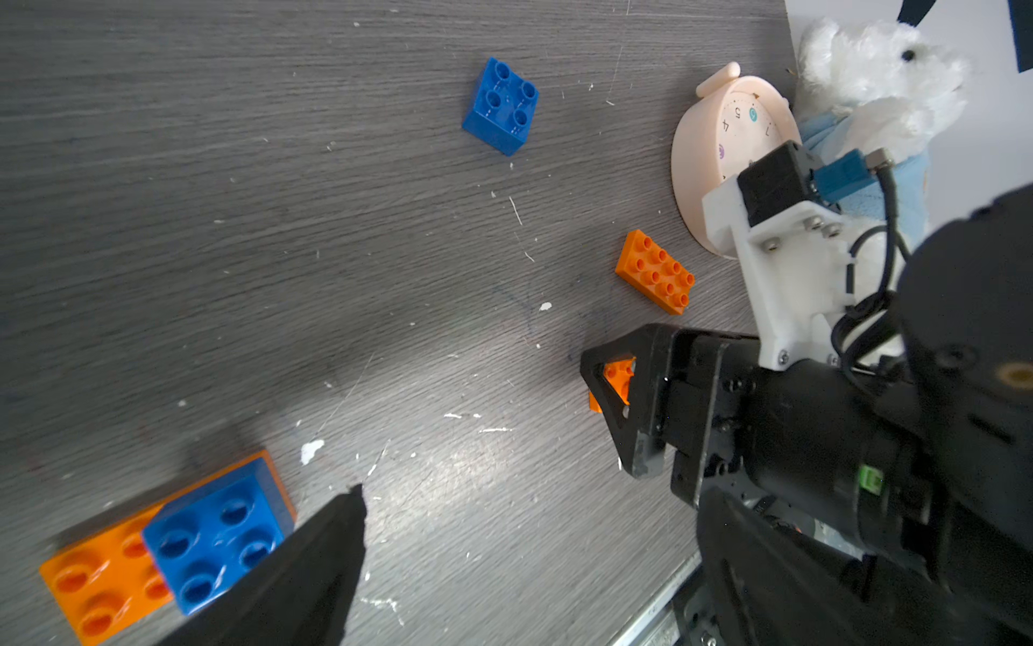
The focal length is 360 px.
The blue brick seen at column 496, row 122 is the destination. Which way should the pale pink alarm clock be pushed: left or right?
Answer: Left.
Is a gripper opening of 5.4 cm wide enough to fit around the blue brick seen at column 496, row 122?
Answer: Yes.
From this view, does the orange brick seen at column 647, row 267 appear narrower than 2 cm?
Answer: No.
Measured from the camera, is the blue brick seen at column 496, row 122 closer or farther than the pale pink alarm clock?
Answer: Closer.
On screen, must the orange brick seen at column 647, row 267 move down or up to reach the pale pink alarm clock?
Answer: Up.
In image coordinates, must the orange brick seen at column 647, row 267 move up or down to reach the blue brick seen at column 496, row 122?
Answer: Up.
